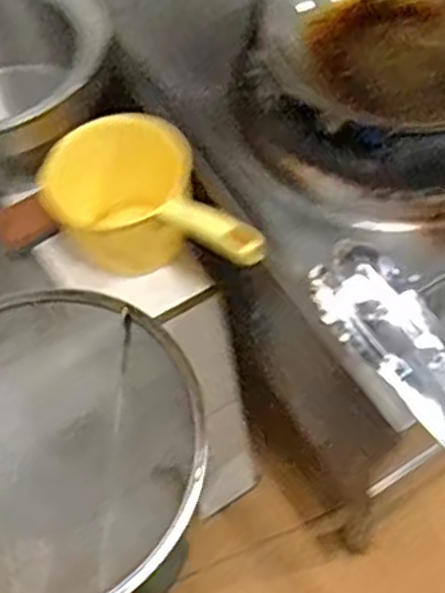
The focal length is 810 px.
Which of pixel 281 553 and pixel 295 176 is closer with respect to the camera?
pixel 295 176

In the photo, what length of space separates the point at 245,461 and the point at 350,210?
63.4 centimetres

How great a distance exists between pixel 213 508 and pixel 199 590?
0.133 metres

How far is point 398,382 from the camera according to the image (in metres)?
0.485

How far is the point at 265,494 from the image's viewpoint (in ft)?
4.522

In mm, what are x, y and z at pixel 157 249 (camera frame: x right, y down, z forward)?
(-67, -50, 872)

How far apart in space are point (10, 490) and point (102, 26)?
55.3 cm

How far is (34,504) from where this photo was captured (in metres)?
0.581

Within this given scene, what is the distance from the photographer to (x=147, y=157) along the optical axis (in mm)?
844

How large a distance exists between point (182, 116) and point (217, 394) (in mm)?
552

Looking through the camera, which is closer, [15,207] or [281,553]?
[15,207]

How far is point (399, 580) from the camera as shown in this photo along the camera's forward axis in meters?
1.305

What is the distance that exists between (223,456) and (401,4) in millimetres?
795

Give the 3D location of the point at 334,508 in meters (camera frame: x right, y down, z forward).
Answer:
(0.190, 0.360, 1.349)

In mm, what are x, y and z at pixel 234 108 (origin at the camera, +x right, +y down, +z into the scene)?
(16, -217, 938)

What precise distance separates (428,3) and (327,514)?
837 mm

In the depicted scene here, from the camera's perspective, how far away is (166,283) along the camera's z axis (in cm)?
88.6

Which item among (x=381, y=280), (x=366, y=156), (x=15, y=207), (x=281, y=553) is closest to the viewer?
(x=381, y=280)

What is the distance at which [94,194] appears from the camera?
0.851 meters

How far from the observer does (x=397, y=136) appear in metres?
0.873

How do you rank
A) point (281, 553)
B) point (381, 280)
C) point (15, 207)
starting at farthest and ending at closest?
point (281, 553)
point (15, 207)
point (381, 280)

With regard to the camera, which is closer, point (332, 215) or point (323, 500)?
point (332, 215)

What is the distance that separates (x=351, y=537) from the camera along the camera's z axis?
1.340 m
